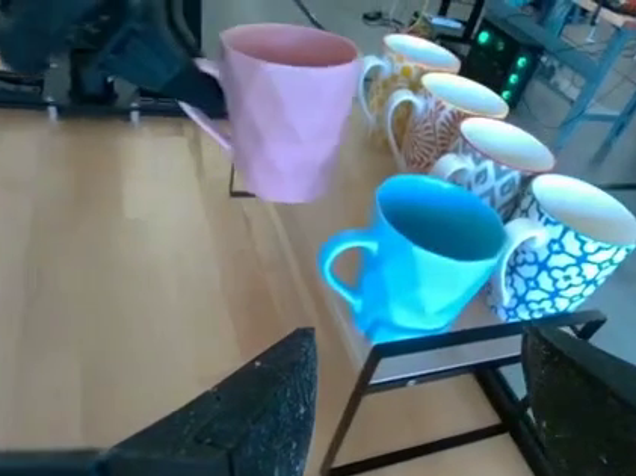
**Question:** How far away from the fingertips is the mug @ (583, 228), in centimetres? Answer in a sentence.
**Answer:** Distance from the claw tips to the mug @ (583, 228) is estimated at 26.1 centimetres.

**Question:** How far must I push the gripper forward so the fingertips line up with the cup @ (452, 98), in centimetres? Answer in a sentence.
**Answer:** The remaining forward travel before the fingers are even with the cup @ (452, 98) is 36.8 centimetres.

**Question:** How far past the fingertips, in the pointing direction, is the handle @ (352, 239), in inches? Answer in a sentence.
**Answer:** The axial distance from the jaws to the handle @ (352, 239) is 7.2 inches.

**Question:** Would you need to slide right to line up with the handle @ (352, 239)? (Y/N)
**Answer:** N.

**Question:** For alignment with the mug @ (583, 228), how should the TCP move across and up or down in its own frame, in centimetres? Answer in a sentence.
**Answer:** The sideways and vertical offset from the gripper's axis to the mug @ (583, 228) is 13.6 centimetres to the right and 3.2 centimetres down.

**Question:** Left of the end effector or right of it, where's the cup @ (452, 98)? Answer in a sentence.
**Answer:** With respect to the fingers, the cup @ (452, 98) is located on the right.

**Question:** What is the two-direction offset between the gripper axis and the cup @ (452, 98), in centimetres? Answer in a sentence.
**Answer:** To center the cup @ (452, 98) on the tool axis, the gripper moves 6.8 centimetres to the right and 4.6 centimetres up.

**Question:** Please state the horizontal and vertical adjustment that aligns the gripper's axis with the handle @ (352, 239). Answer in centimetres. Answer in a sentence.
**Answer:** Aligning the claw with the handle @ (352, 239) in the tool frame takes 1.7 centimetres to the left and 2.9 centimetres down.

